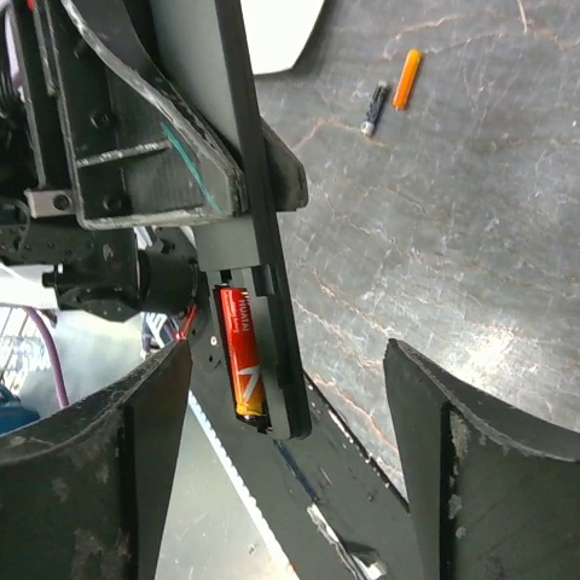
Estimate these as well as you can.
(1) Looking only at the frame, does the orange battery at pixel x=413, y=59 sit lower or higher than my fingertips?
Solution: higher
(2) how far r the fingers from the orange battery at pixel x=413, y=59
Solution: 29.5 centimetres
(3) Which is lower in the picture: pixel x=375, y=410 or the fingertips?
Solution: pixel x=375, y=410
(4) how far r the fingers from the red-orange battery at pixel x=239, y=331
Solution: 1.5 centimetres
